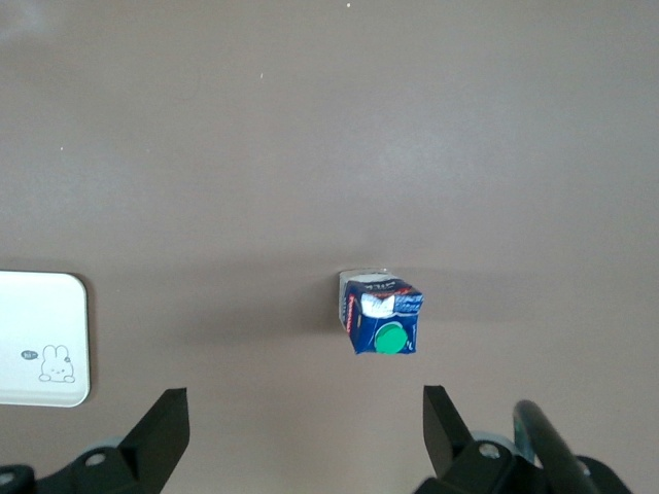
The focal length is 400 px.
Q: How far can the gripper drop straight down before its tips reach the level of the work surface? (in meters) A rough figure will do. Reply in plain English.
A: I'd estimate 0.44 meters.
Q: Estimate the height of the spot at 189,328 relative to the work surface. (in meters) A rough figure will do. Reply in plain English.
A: Its height is 0.00 meters.
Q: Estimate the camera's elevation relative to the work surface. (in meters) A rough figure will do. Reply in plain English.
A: It's 0.59 meters up.
